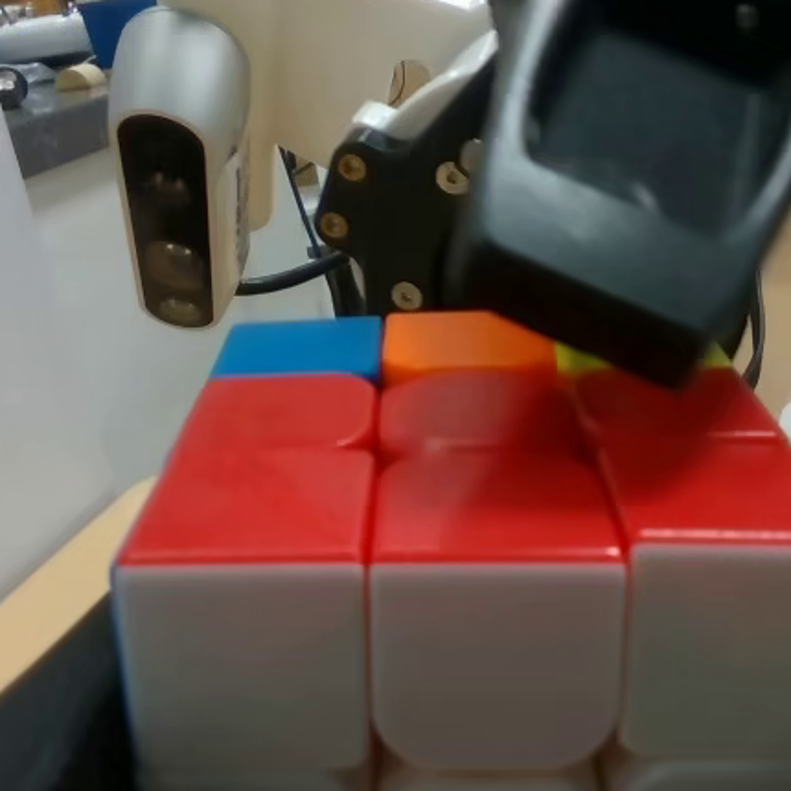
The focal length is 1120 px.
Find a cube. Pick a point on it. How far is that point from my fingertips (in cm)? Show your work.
Where the fingertips would meet: at (479, 621), depth ≈ 12.0 cm
Cube: at (495, 550), depth ≈ 7.7 cm
Forward = object depth - fingertip depth = 7.7 - 12.0 = -4.3 cm
Right of the fingertips ≈ 0.0 cm
Down from the fingertips ≈ -1.5 cm
Total distance = √(forward² + right² + down²) = √((-4.3)² + 0.0² + (-1.5)²) = 4.6 cm
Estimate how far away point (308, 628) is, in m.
0.08
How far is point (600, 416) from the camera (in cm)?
9.7
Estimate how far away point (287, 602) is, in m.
0.08
